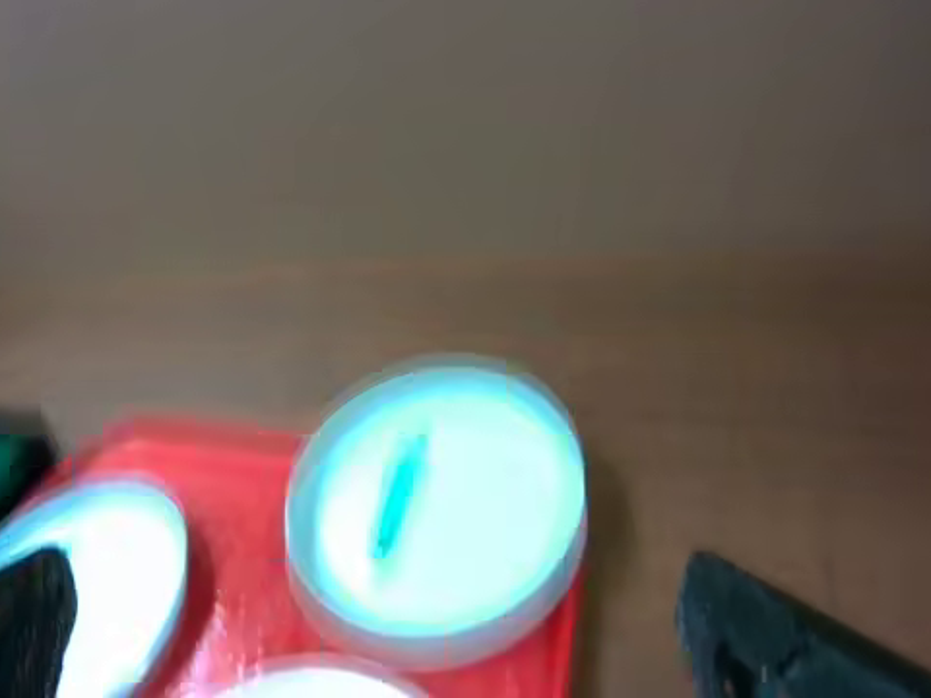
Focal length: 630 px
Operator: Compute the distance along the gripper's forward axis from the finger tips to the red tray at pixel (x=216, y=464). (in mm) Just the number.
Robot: 332
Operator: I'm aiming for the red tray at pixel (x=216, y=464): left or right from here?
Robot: left
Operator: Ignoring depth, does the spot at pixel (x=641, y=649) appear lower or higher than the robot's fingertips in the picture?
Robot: lower
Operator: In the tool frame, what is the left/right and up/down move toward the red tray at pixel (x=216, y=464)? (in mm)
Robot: left 126; down 214
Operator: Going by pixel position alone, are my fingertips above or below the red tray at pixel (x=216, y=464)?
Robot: below
